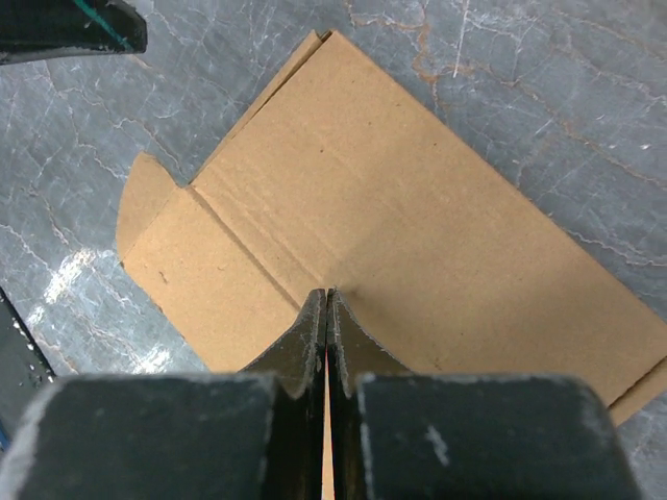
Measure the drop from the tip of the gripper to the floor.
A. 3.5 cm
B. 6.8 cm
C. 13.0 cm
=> B
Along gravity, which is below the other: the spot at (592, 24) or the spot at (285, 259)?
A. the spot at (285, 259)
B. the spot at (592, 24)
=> B
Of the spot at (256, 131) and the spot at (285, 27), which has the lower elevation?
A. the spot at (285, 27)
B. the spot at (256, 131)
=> A
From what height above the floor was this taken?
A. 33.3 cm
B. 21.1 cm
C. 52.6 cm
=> B
